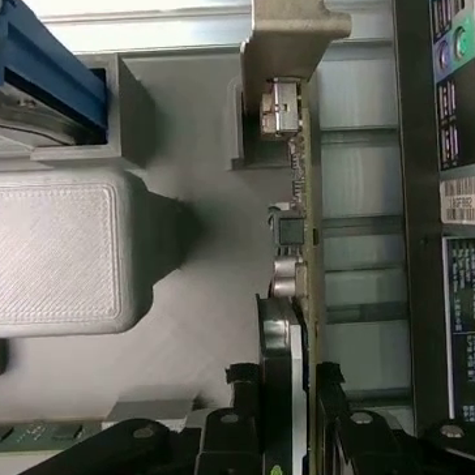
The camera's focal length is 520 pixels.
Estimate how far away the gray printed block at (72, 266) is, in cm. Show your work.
Physical size ≈ 2.8 cm
Endpoints: (68, 171), (76, 334)
Apparent size = sqrt((76 - 68)^2 + (334 - 171)^2) = 163 px
Depth = focal length * physical size / apparent size = 520 * 2.8 / 163 = 8.9 cm
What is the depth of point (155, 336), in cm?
22.6
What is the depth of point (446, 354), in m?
0.218
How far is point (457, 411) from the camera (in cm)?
21.8
